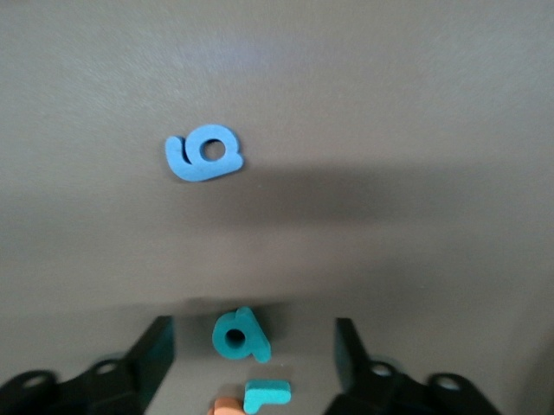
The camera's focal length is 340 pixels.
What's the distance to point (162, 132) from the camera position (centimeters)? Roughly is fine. 16 cm.
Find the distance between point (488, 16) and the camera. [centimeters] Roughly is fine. 16 cm.
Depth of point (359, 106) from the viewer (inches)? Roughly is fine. 6 in.
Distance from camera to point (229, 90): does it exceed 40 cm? No.
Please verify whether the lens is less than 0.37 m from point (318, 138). Yes.
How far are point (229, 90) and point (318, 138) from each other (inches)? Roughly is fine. 2 in.
